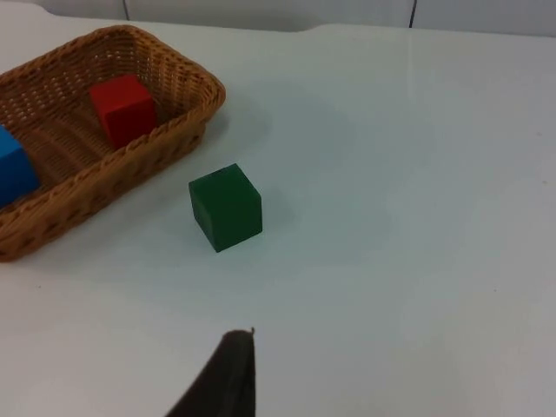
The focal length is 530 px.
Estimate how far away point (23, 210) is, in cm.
42.2
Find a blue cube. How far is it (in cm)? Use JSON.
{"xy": [13, 170], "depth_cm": 48.1}
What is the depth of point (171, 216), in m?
0.50
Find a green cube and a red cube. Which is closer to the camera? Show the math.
Green cube: at (227, 207), depth ≈ 44.5 cm
Red cube: at (124, 109), depth ≈ 51.3 cm
Compare the depths: 44.5 < 51.3
Closer to the camera: green cube
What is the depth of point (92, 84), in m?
0.59
